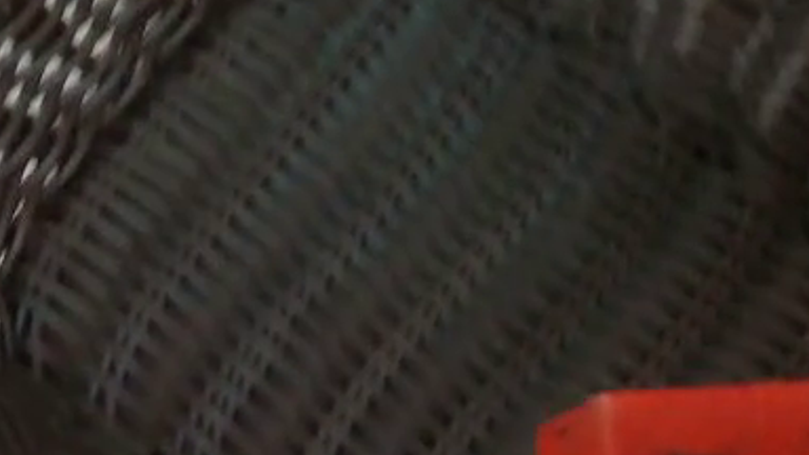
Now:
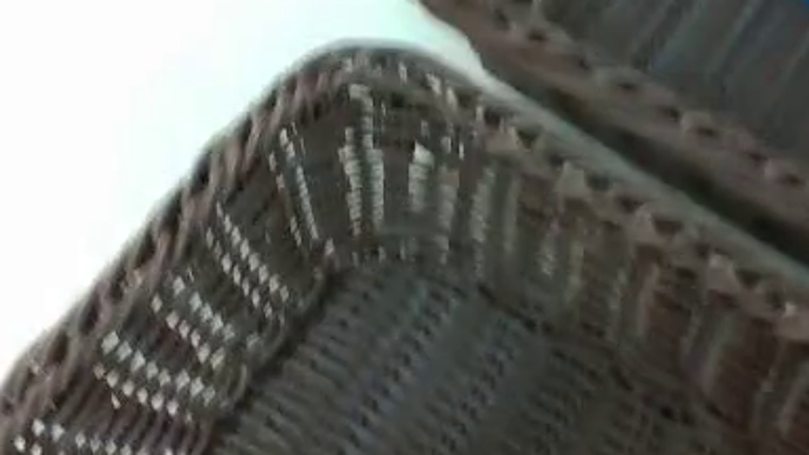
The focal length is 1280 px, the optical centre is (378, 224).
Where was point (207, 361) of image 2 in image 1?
[85, 43]
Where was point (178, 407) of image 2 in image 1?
[42, 104]
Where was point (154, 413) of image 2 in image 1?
[8, 110]
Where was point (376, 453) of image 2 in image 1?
[311, 184]
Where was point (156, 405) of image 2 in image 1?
[11, 98]
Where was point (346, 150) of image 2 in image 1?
out of view
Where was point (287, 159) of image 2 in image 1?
out of view
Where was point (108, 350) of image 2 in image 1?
out of view
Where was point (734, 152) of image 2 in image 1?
out of view
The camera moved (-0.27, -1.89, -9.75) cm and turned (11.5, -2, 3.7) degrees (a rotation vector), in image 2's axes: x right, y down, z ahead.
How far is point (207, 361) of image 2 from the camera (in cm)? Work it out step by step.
In image 1: (85, 43)
Lens distortion: small
With the camera's turn undone = (85, 43) rotated by (-11.5, 2, -3.7) degrees = (131, 319)
Shift in x = 131 - 207 = -76 px
Pixels from centre = 131 - 378 = -247 px
Depth = (focal length * move right - pixels from centre * move ahead) / shift = (1280 * (-0.27) - (-247) * (-9.75)) / (-76) = (-345.6 - 2408.25) / (-76) = -2753.85 / (-76) = 36.2 cm
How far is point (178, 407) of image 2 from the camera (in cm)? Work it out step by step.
In image 1: (42, 104)
Lens distortion: small
With the camera's turn undone = (42, 104) rotated by (-11.5, 2, -3.7) degrees = (90, 382)
Shift in x = 90 - 178 = -88 px
Pixels from centre = 90 - 378 = -288 px
Depth = (focal length * move right - pixels from centre * move ahead) / shift = (1280 * (-0.27) - (-288) * (-9.75)) / (-88) = (-345.6 - 2808) / (-88) = -3153.6 / (-88) = 35.8 cm
